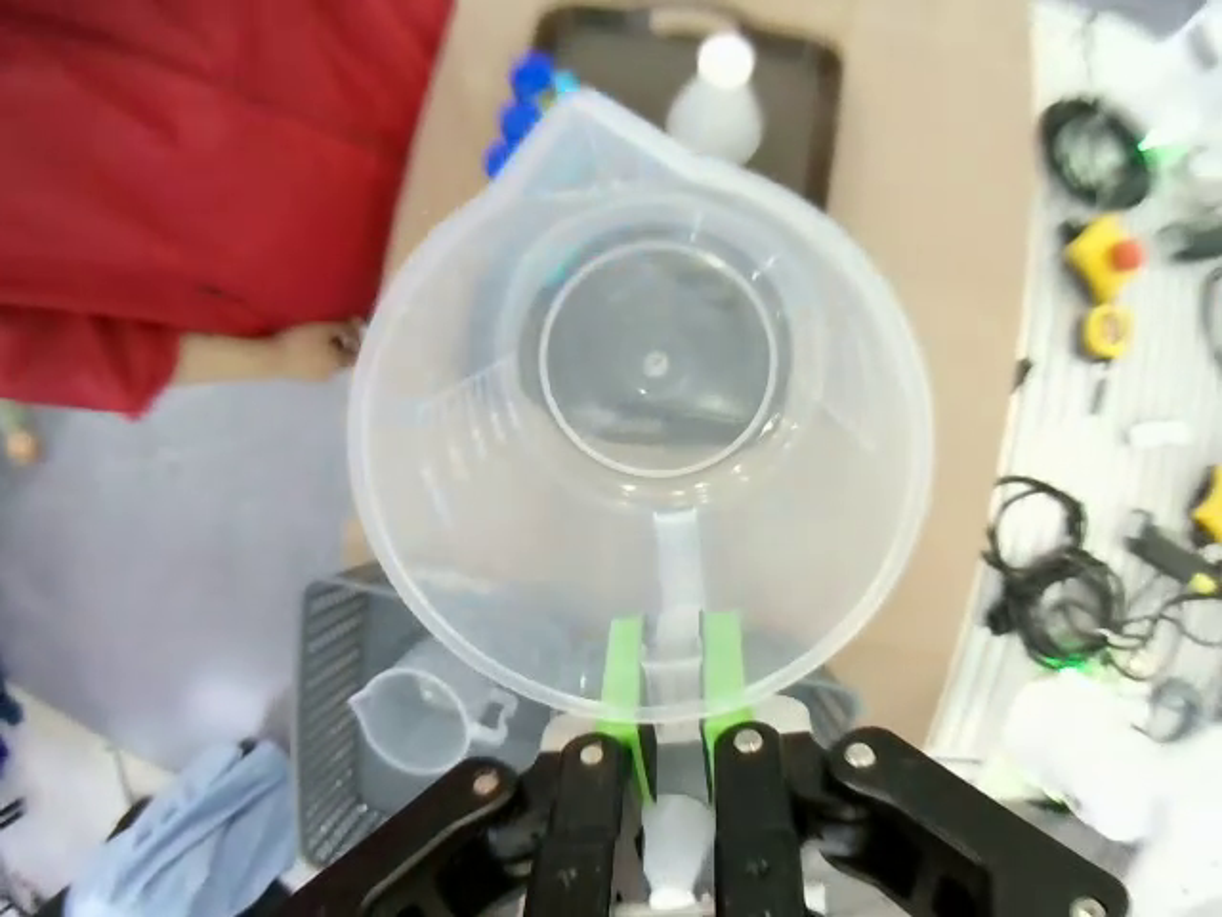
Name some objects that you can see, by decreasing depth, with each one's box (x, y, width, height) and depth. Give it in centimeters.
1. light blue cloth: [65, 743, 231, 174], 117.1 cm
2. black cable: [983, 476, 142, 193], 70.1 cm
3. black cable: [1100, 613, 84, 69], 66.5 cm
4. black cable: [1039, 97, 114, 113], 65.0 cm
5. gray plastic basket: [292, 564, 567, 303], 61.1 cm
6. dark rectangular tray: [535, 4, 307, 204], 56.8 cm
7. white plastic bottle: [666, 32, 98, 132], 48.0 cm
8. blue plastic object: [500, 101, 42, 42], 47.4 cm
9. blue plastic object: [510, 52, 46, 51], 46.7 cm
10. red cloth: [0, 0, 451, 413], 39.2 cm

